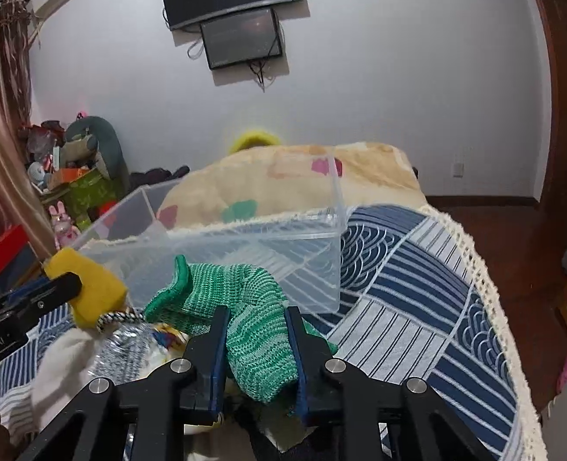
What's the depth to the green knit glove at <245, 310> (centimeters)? about 10.6 cm
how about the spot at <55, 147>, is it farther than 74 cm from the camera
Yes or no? yes
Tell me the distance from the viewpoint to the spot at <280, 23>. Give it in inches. about 43.9 in
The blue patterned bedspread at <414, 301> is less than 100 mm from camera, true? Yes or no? no
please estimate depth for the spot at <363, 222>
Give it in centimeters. about 25.7 cm
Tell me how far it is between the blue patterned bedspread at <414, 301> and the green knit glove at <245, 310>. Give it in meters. about 0.123 m
